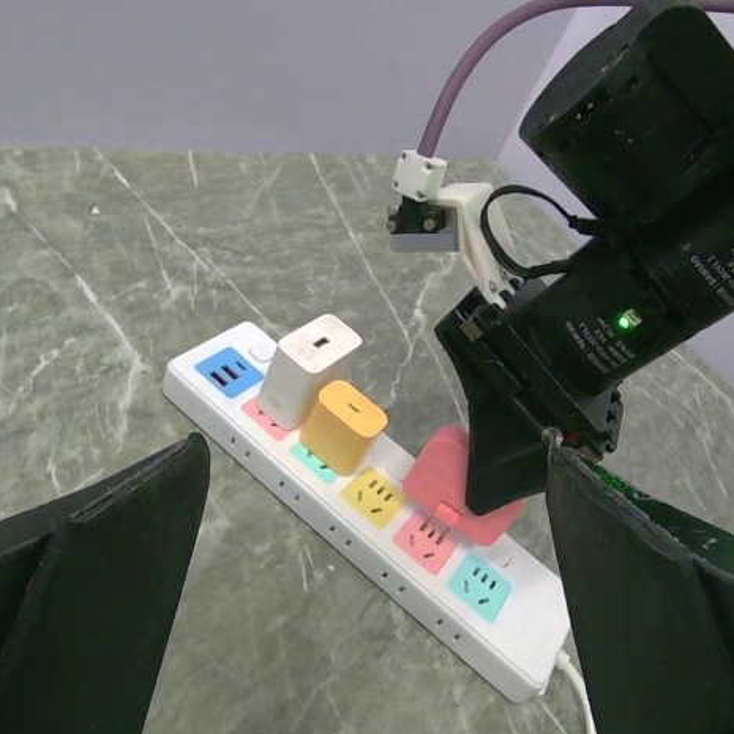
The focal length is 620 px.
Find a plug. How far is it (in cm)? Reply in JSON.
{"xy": [344, 425], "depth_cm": 36.4}
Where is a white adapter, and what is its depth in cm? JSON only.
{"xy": [316, 354], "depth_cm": 37.1}
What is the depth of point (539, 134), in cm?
22.1
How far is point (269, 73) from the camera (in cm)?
62.1
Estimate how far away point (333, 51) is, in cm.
64.7
